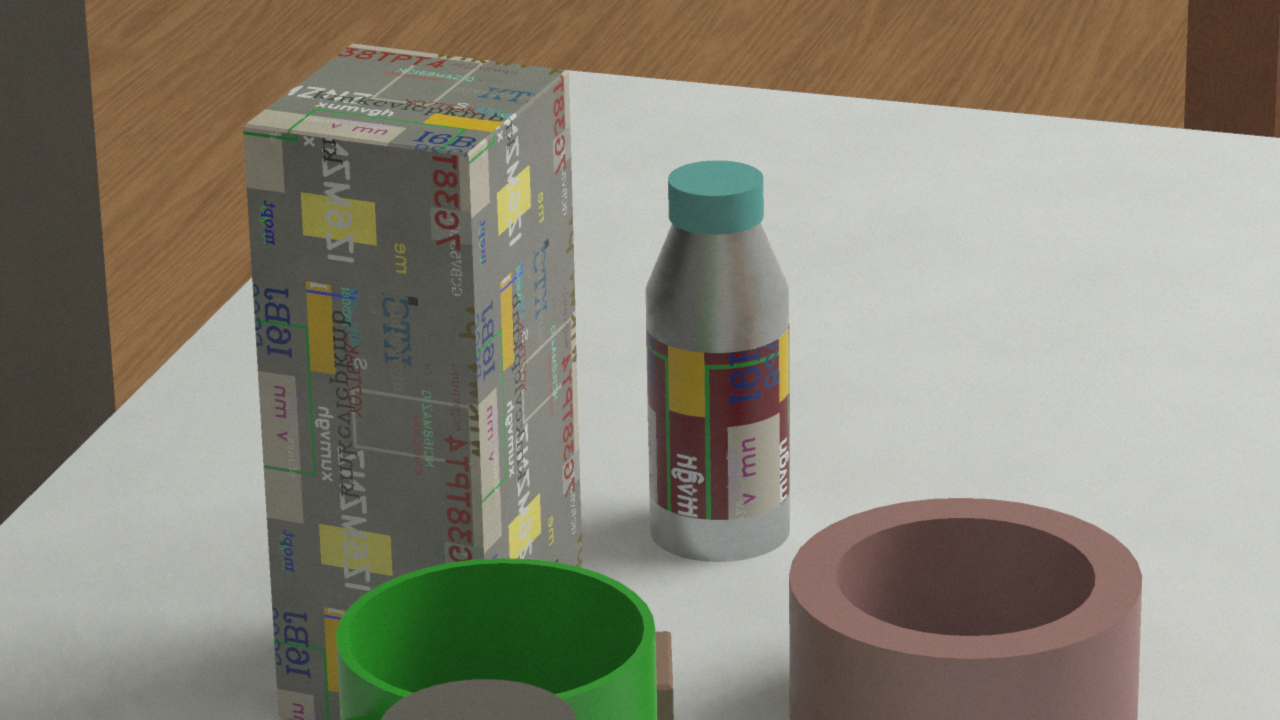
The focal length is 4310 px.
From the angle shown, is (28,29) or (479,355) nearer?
(479,355)

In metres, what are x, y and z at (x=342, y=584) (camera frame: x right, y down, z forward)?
(-0.087, 0.066, 1.262)

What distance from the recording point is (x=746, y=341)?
4.428 feet

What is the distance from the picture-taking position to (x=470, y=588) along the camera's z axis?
120.0cm

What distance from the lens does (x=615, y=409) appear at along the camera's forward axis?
1487mm

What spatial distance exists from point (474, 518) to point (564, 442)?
60 mm

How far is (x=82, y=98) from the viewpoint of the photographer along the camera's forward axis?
1.88 m

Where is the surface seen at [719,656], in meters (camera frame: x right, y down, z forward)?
(0.024, 0.091, 1.321)

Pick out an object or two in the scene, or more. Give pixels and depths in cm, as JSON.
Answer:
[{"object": "box", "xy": [409, 334], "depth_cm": 121.9}]

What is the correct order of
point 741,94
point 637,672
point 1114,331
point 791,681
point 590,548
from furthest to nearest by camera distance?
1. point 741,94
2. point 1114,331
3. point 590,548
4. point 791,681
5. point 637,672

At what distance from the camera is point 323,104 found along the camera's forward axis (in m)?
1.23

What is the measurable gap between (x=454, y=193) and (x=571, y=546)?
0.15 meters

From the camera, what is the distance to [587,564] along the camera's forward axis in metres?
1.38

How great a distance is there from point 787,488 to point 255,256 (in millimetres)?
234

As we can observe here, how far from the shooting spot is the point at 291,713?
1288mm

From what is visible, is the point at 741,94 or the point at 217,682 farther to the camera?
the point at 741,94

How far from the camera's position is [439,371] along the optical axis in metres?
1.22

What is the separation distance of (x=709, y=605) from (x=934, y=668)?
147 millimetres
